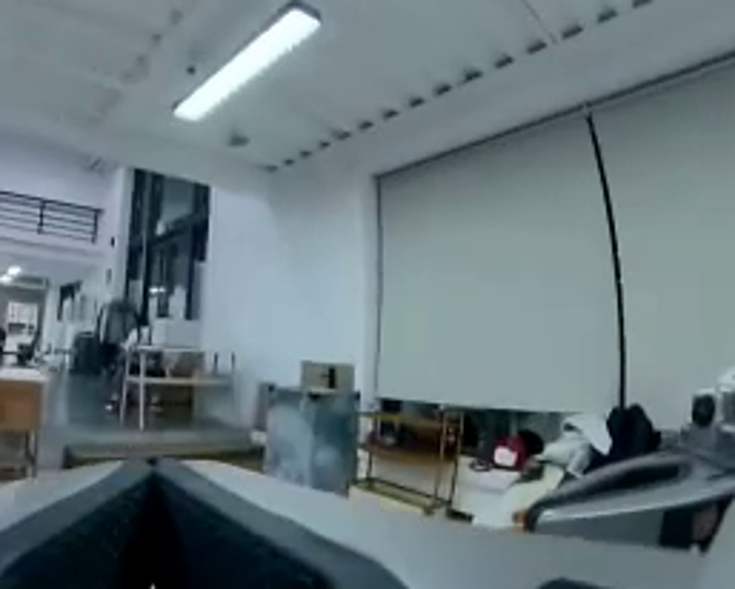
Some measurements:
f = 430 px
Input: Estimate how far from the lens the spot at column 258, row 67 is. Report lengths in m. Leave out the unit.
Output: 2.03
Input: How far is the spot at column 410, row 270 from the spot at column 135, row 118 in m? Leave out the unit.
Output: 2.56
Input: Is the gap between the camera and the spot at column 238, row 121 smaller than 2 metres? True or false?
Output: False.
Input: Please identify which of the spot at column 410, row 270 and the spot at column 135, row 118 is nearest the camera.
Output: spot at column 135, row 118
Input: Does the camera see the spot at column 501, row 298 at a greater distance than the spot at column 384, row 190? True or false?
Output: False.
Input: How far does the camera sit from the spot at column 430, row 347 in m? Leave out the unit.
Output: 3.56
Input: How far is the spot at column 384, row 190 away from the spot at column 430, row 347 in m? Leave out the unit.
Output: 1.37
